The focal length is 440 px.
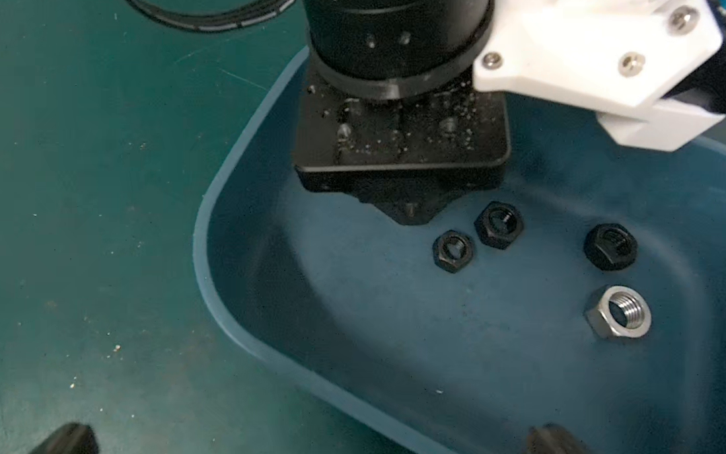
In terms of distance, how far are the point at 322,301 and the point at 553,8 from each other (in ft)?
0.516

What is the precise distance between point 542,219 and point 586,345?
0.066 metres

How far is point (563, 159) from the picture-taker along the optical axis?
10.47 inches

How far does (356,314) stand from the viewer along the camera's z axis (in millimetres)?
236

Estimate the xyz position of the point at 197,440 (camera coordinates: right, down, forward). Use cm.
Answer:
(-7.8, 9.2, 20.3)

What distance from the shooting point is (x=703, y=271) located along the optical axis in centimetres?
27.1

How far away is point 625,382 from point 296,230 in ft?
0.586

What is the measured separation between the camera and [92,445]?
0.304ft

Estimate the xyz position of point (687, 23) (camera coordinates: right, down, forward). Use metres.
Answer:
(0.094, -0.057, 0.143)

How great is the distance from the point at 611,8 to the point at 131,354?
0.779 ft

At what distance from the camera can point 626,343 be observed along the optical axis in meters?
0.252

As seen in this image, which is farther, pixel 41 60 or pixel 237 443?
pixel 41 60

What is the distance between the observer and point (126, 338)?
0.215m

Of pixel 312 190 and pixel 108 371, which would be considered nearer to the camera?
pixel 312 190

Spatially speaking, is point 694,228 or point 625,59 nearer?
point 625,59

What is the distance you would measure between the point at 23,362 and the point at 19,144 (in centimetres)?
12.9

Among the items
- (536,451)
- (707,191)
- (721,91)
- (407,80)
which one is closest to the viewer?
(536,451)

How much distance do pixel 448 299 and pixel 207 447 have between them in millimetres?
138

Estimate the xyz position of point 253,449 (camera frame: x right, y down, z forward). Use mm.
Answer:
(-52, 95, 206)

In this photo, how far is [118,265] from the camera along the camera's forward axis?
22.9cm

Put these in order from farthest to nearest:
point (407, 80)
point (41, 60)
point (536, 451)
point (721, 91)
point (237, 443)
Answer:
point (41, 60) > point (237, 443) > point (721, 91) > point (407, 80) > point (536, 451)

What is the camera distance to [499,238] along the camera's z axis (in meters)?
0.253

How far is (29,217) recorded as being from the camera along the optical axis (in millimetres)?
231
